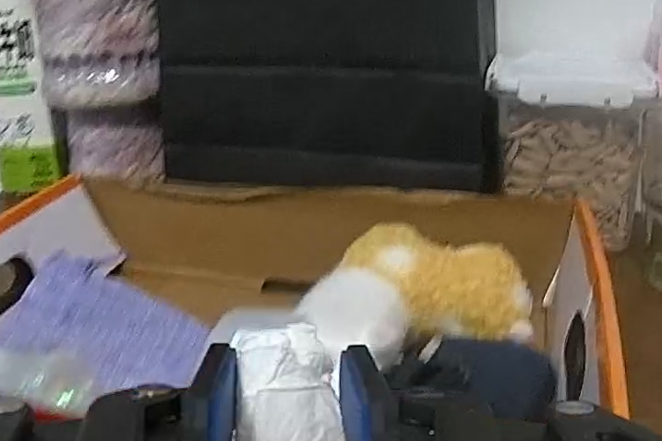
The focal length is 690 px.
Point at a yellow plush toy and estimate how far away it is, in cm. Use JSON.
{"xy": [459, 292], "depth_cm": 33.2}
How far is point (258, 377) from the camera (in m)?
0.126
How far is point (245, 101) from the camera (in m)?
0.522
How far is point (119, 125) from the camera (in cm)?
58.7
